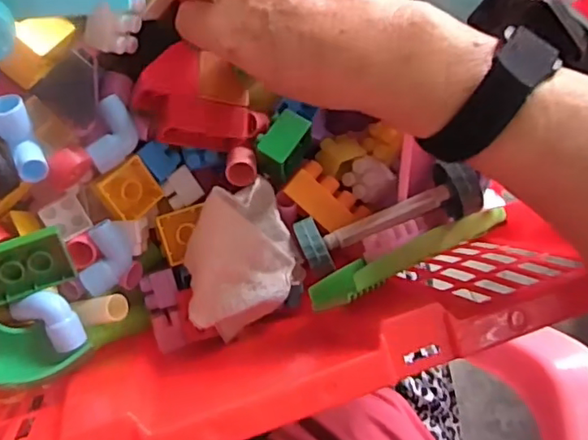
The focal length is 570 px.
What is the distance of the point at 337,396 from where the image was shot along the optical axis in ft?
0.866

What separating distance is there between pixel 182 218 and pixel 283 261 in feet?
0.226

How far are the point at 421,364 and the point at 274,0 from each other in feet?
0.598

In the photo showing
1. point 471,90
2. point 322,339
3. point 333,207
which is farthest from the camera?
point 333,207

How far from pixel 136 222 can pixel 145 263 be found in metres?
0.041

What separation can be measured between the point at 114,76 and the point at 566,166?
254 millimetres

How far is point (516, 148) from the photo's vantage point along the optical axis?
10.21 inches

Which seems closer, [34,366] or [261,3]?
[261,3]

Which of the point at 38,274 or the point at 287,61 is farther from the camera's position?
the point at 38,274

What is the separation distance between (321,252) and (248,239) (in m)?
0.047

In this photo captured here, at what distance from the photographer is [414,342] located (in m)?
0.273

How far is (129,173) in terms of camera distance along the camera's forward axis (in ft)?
1.145

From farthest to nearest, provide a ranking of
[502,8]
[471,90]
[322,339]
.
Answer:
[322,339], [502,8], [471,90]

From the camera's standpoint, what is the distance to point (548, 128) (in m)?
0.253

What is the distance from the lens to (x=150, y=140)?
1.145 ft

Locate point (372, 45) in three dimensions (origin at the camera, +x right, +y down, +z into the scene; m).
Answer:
(0.034, -0.076, 0.260)

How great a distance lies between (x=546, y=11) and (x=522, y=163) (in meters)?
0.069

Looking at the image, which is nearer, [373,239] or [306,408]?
[306,408]

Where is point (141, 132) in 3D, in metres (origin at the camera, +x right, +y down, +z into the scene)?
(-0.094, -0.053, 0.348)

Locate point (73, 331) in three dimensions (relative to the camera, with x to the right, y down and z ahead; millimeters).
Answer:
(-124, 63, 306)

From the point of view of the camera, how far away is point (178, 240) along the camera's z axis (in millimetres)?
349

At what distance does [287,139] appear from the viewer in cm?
34.3

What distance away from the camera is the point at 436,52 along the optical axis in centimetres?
25.5
